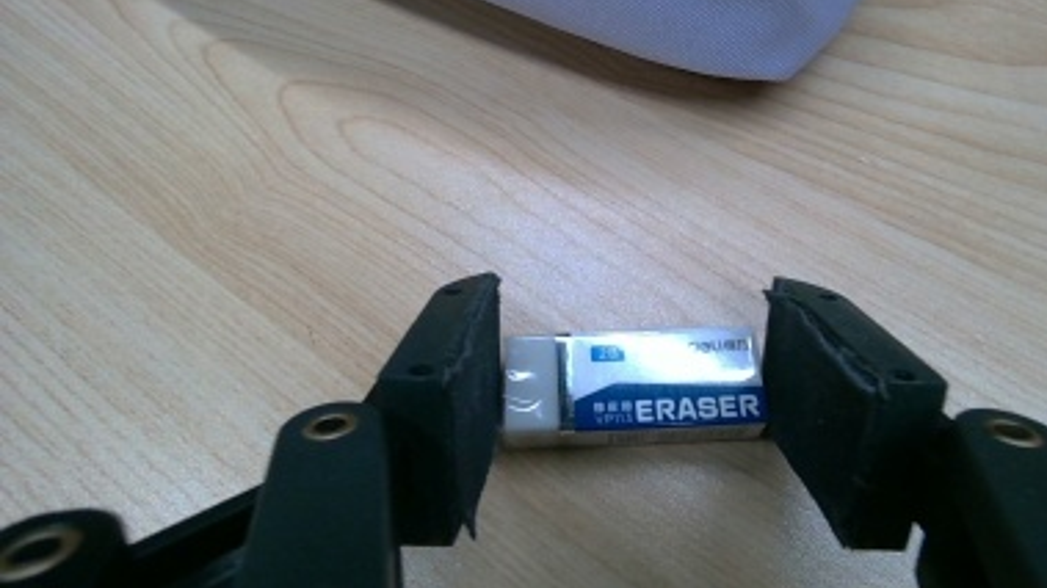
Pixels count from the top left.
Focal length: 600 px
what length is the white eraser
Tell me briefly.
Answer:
Roughly 3.9 centimetres.
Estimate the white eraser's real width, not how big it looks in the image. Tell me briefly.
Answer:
That'd be about 1.7 centimetres.
